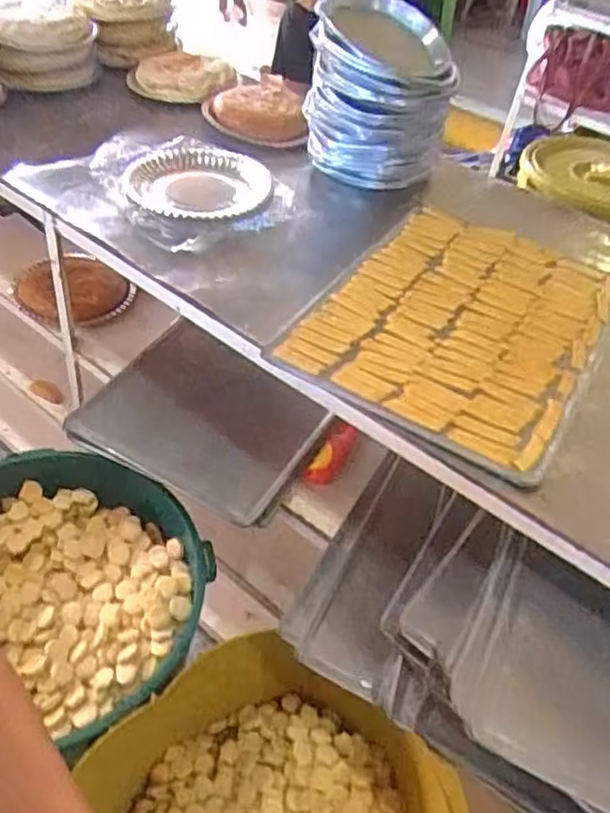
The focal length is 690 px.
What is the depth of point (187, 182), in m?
1.036
